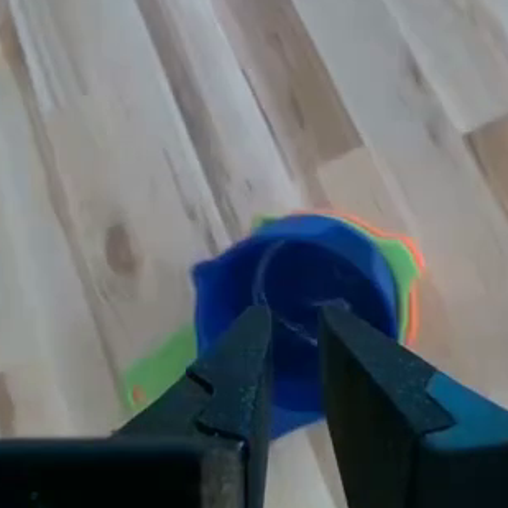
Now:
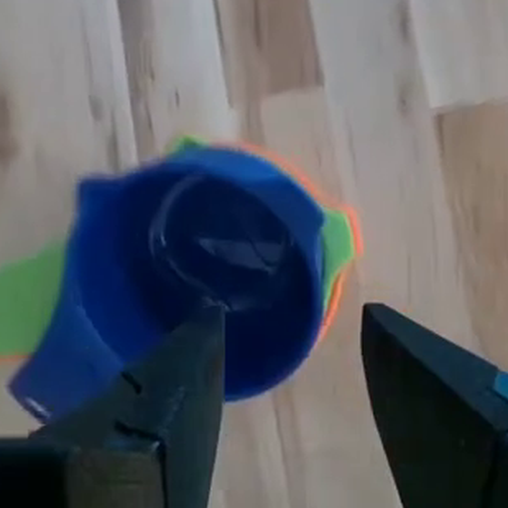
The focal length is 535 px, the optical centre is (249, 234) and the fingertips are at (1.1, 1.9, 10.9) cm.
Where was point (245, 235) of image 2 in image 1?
[325, 279]
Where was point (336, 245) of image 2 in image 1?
[400, 269]
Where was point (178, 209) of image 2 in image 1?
[270, 272]
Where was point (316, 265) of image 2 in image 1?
[384, 289]
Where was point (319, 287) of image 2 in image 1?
[394, 307]
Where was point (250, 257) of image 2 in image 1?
[336, 294]
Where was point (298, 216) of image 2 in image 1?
[357, 251]
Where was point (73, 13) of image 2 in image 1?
[157, 149]
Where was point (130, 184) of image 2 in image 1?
[229, 262]
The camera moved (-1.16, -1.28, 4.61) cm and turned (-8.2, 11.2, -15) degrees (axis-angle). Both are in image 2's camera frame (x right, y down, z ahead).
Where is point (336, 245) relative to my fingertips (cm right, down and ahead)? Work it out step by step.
Match in image 1: (400, 269)
Lens distortion: small
Without the rotation = (400, 269) rotated by (8.2, -11.2, 15) degrees = (289, 216)
Disparity in x = 289 - 336 = -47 px
Pixels from centre = 289 - 249 = 40 px
Depth = (focal length · move right - pixels from centre · move ahead) / disparity = (535 · (-1.16) - 40 · 4.61) / (-47) = (-620.6 - 184.4) / (-47) = -805 / (-47) = 17.1 cm
Right of the camera = (x - centre x) · depth / focal length = (336 - 249) · 17.1 / 535 = 2.8 cm
Down from the camera = (y - centre y) · depth / focal length = (245 - 234) · 17.1 / 535 = 0.4 cm
From the fingertips = (right, down, depth) - fingertips = (2.8, 0.4, 17.1) - (1.1, 1.9, 10.9) = (1.7, -1.5, 6.2) cm
Between the fingers? no
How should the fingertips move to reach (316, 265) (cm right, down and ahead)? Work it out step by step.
Match in image 1: (384, 289)
Lens distortion: small
Without the rotation = (384, 289) rotated by (8.2, -11.2, 15) degrees = (269, 231)
Disparity in x = 269 - 316 = -47 px
Pixels from centre = 269 - 249 = 20 px
Depth = (focal length · move right - pixels from centre · move ahead) / disparity = (535 · (-1.16) - 20 · 4.61) / (-47) = (-620.6 - 92.2) / (-47) = -712.8 / (-47) = 15.2 cm
Right of the camera = (x - centre x) · depth / focal length = (316 - 249) · 15.2 / 535 = 1.9 cm
Down from the camera = (y - centre y) · depth / focal length = (265 - 234) · 15.2 / 535 = 0.9 cm
From the fingertips = (right, down, depth) - fingertips = (1.9, 0.9, 15.2) - (1.1, 1.9, 10.9) = (0.8, -1.0, 4.3) cm
Between the fingers? no
